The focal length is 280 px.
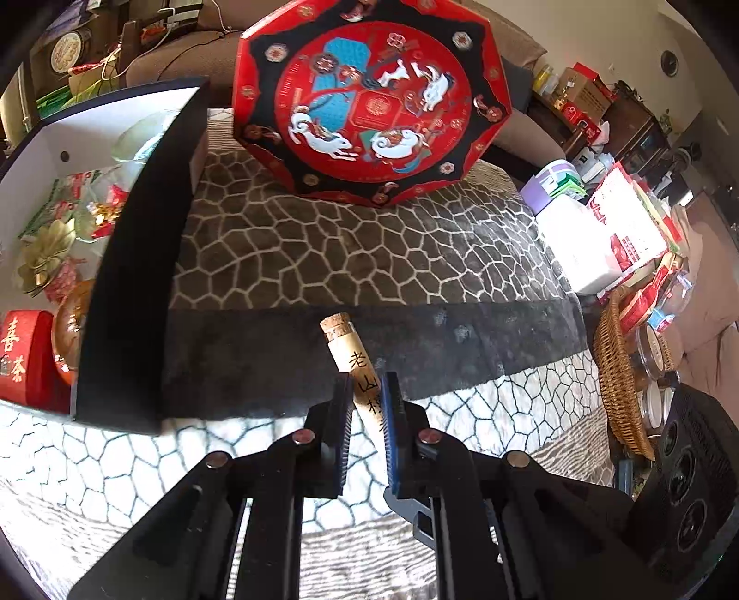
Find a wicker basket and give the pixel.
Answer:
[619, 369]

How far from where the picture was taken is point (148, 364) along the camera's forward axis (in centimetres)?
15.1

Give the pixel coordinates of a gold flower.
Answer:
(46, 254)

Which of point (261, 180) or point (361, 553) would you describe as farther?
point (261, 180)

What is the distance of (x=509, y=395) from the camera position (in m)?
0.273

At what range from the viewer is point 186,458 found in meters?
0.158

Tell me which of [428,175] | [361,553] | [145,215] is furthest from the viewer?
[428,175]

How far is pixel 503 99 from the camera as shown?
0.190 m

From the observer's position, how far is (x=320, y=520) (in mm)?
169

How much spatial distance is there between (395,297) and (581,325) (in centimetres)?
34.5

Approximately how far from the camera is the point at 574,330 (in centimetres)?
36.9

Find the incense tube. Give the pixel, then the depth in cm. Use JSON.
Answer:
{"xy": [355, 364], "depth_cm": 12.9}

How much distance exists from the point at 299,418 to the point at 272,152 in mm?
244

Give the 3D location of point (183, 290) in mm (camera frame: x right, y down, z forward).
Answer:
(-163, -17, 213)

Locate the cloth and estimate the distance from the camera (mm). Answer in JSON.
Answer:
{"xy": [323, 249], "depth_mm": 279}

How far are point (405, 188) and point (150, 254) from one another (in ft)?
0.863

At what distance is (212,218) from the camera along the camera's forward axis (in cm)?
25.3

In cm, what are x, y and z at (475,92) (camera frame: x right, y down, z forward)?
(9.5, -19.4, 18.7)

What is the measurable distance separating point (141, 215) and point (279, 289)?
0.138 metres

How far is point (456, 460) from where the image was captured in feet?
0.211

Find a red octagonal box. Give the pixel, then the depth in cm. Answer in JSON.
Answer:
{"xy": [369, 93], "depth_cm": 19.2}

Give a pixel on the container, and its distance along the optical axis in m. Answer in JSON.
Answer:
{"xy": [134, 276], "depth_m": 0.129}

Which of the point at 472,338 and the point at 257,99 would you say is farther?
the point at 472,338
